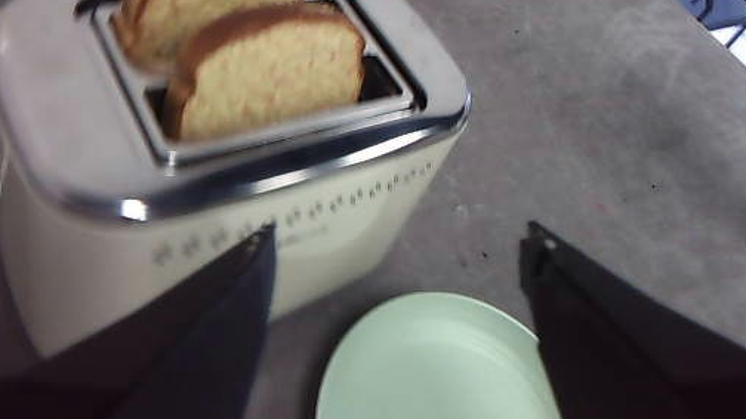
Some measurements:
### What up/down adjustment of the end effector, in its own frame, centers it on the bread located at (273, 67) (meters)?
down: 0.027 metres

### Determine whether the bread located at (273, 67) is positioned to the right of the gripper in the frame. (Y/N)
N

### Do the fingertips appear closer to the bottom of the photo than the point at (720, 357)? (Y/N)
N

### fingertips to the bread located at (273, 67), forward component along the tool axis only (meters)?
0.211 metres

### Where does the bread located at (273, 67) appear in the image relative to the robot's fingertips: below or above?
above

